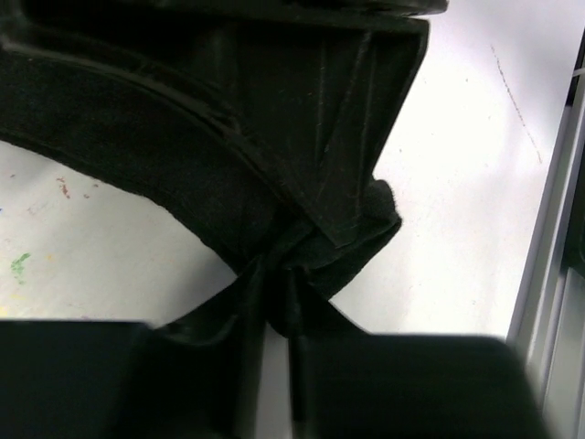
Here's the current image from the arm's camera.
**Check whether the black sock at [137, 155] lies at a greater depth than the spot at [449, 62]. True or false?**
false

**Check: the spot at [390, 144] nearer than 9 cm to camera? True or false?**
false

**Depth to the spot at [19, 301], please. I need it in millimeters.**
121

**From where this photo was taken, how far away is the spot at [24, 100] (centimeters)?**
13.3

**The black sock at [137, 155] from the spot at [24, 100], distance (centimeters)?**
4.4

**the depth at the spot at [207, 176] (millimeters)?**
152

